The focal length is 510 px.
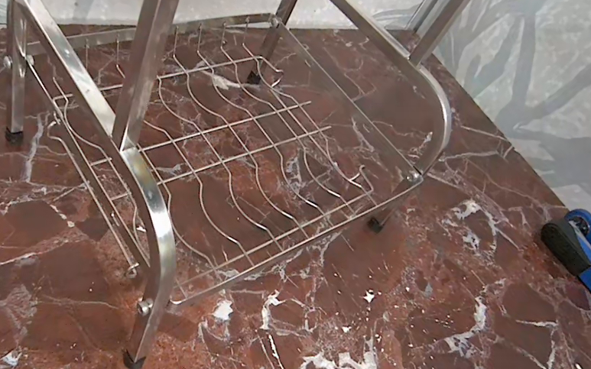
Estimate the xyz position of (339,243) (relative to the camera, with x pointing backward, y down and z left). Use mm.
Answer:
(-549, 59, -41)

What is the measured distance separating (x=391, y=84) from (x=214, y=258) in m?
0.445

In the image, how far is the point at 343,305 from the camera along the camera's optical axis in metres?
0.500

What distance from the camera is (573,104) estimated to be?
0.837 meters

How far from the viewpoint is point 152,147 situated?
0.512 metres

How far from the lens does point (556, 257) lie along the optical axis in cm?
70.6

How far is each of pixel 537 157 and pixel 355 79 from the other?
304 millimetres

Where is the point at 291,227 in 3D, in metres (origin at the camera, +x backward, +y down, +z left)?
(-0.532, 0.042, 0.008)

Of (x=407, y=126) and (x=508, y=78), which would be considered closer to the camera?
(x=407, y=126)

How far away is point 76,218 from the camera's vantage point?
0.421 metres

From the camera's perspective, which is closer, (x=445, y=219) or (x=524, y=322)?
(x=524, y=322)

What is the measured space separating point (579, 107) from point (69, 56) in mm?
743

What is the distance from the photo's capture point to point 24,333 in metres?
0.343

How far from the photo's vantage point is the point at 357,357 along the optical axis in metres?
0.470

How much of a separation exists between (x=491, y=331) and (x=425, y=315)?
0.265 ft

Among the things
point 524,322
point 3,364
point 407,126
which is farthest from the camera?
point 407,126

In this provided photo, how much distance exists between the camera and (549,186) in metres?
0.831

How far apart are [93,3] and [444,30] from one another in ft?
1.330

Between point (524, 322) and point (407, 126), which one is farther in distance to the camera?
point (407, 126)

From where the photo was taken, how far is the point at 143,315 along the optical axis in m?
0.320

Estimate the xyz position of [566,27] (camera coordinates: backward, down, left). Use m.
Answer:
(-0.836, -0.204, -0.372)

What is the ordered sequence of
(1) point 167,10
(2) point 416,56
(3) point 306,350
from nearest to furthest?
1. (1) point 167,10
2. (3) point 306,350
3. (2) point 416,56

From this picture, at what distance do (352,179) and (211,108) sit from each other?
182 mm
